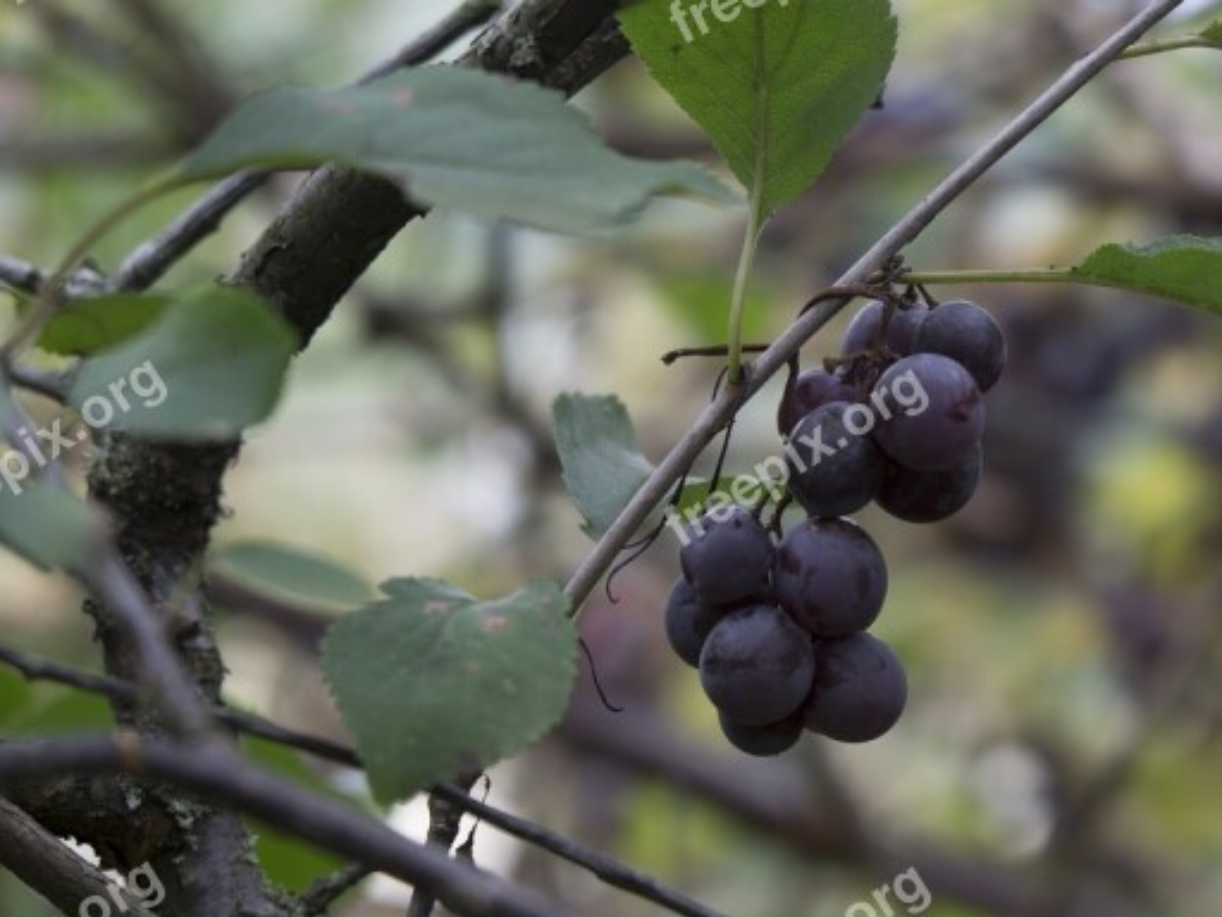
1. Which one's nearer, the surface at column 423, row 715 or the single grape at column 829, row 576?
surface at column 423, row 715
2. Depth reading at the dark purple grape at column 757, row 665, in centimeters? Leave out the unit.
36.9
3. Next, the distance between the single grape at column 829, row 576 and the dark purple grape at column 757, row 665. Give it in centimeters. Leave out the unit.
1.5
